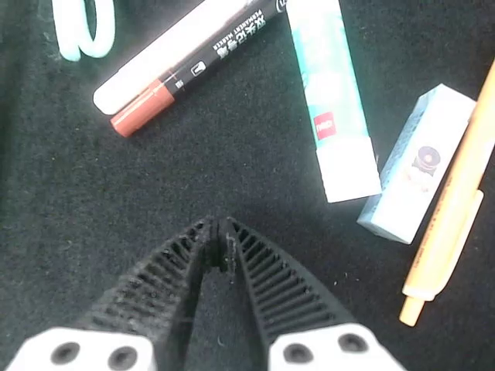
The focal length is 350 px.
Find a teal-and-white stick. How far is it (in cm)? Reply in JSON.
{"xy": [332, 101], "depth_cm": 12.2}
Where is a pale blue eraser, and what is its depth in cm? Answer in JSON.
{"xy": [418, 165], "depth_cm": 12.4}
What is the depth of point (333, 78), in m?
0.122
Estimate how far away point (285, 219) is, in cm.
13.9
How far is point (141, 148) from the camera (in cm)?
14.2
